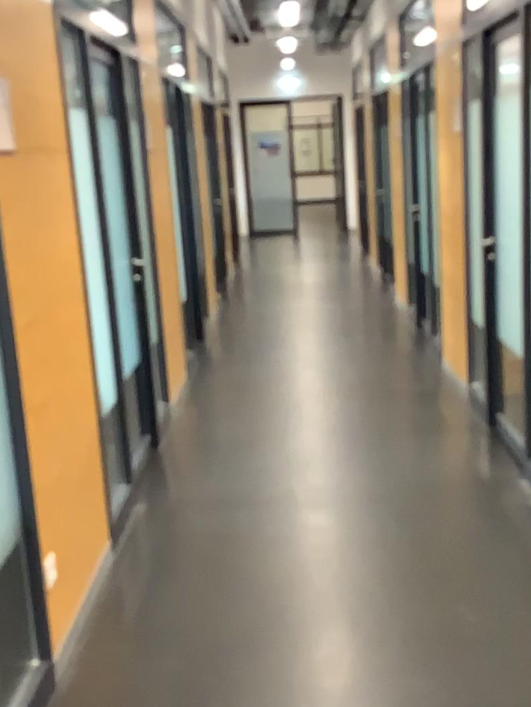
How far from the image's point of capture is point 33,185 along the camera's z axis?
3436mm

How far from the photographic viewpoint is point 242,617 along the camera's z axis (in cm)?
358

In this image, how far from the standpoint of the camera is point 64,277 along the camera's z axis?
145 inches

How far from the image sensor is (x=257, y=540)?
4.28 meters

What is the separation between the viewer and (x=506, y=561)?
12.8ft

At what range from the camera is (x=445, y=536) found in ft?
13.7

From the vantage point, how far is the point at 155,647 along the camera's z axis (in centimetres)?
341

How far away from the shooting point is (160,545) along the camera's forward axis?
4323 millimetres

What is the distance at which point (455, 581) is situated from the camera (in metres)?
3.74
